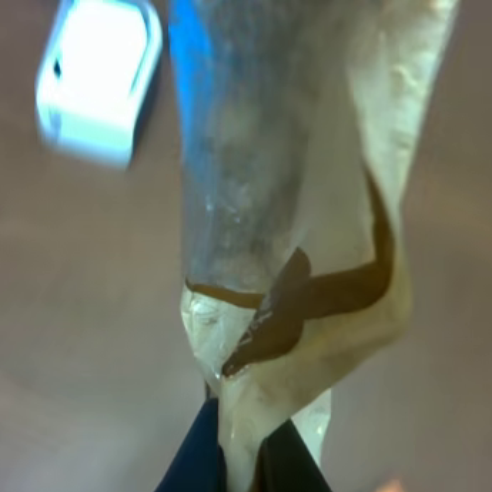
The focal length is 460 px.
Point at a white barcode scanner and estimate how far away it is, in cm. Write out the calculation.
Pixel: (101, 54)
Opposite edges: (43, 59), (149, 89)
Apparent size = √((149 - 43)² + (89 - 59)²) = 110 px
True size ≈ 9.5 cm
Distance from the camera = focal length · true size / apparent size = 460 · 9.5 / 110 = 39.7 cm
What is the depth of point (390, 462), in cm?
38.7
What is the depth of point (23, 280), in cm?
39.1
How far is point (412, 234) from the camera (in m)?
0.487
